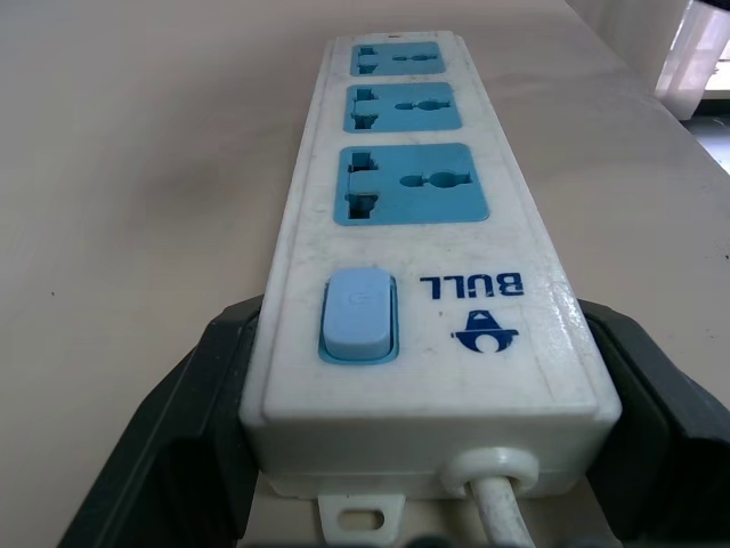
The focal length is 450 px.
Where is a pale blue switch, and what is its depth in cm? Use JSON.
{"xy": [358, 313], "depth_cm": 7.1}
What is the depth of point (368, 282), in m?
0.076
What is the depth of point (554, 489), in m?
0.078
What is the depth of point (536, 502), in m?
0.082
